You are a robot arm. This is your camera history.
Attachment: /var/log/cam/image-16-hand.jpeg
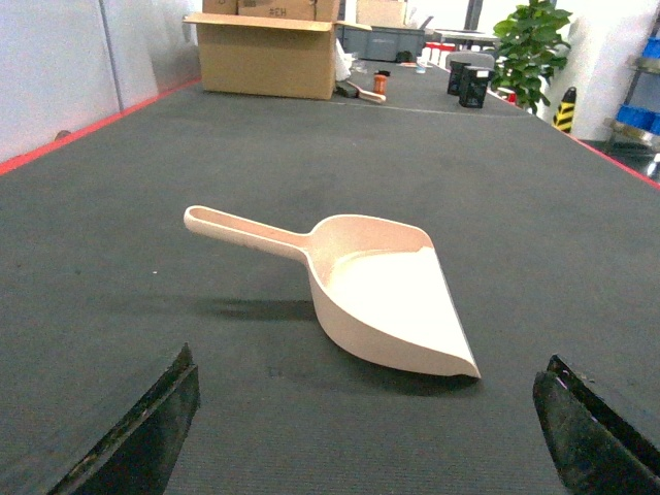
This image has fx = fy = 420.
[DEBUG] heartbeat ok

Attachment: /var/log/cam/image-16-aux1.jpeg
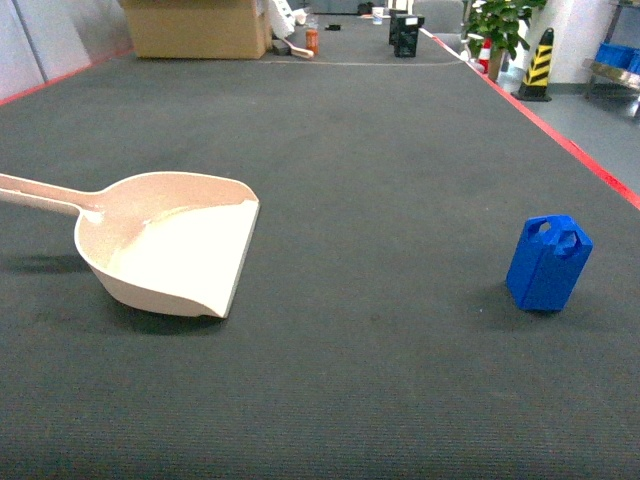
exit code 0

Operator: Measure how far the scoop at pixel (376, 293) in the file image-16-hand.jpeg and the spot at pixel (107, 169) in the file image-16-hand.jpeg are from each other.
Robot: Measured in 3D, the distance from the scoop at pixel (376, 293) in the file image-16-hand.jpeg to the spot at pixel (107, 169) in the file image-16-hand.jpeg is 0.668 m.
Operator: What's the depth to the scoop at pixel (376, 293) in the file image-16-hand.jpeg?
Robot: The z-distance from the camera to the scoop at pixel (376, 293) in the file image-16-hand.jpeg is 0.472 m.
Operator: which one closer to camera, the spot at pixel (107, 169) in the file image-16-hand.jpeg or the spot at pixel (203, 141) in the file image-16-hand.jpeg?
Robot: Between the spot at pixel (107, 169) in the file image-16-hand.jpeg and the spot at pixel (203, 141) in the file image-16-hand.jpeg, the one more in the foreground is the spot at pixel (107, 169) in the file image-16-hand.jpeg.
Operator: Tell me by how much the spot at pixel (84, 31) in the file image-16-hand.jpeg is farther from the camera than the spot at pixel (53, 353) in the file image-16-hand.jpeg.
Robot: Measured from the camera, the spot at pixel (84, 31) in the file image-16-hand.jpeg sits behind the spot at pixel (53, 353) in the file image-16-hand.jpeg by 0.633 m.
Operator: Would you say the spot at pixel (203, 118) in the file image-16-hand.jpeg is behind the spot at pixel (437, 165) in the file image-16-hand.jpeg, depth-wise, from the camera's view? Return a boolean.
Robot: true
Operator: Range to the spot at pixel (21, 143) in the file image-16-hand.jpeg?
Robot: The camera sees the spot at pixel (21, 143) in the file image-16-hand.jpeg at a depth of 0.821 m.
